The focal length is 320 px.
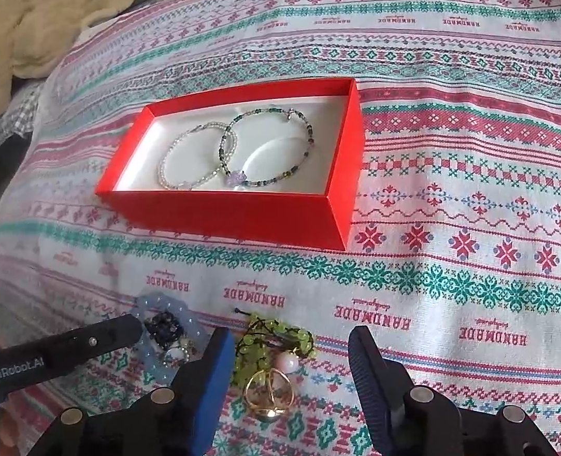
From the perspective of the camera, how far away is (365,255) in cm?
17.8

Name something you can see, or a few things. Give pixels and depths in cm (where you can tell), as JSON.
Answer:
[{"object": "red box", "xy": [239, 215], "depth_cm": 17.9}, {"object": "clear bead bracelet", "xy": [192, 159]}, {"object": "bedspread", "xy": [498, 199], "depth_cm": 16.2}, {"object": "dark green bead bracelet", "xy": [270, 147]}, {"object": "yellow-green bead bracelet", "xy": [275, 345]}, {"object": "pale blue bead bracelet", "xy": [148, 363]}]

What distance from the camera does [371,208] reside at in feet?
0.63

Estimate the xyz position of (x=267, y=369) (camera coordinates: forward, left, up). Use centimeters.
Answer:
(16.1, 0.8, -7.6)

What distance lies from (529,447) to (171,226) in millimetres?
234

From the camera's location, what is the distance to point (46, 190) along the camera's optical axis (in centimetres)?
31.5

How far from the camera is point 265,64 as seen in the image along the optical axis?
277 millimetres

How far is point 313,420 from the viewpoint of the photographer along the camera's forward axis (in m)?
0.14

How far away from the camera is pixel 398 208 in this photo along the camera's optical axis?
0.18 m

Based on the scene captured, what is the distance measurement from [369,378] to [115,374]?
0.19 m

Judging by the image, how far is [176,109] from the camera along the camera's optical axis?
24.0 centimetres

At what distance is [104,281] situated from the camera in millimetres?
235

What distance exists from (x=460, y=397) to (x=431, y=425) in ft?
0.31

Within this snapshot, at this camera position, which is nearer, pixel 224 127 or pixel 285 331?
pixel 285 331

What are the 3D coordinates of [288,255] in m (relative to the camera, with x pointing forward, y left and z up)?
(0.189, -0.005, -0.016)

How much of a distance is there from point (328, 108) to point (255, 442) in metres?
0.20

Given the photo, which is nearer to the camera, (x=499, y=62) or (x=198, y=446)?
(x=198, y=446)

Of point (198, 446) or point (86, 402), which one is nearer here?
point (198, 446)
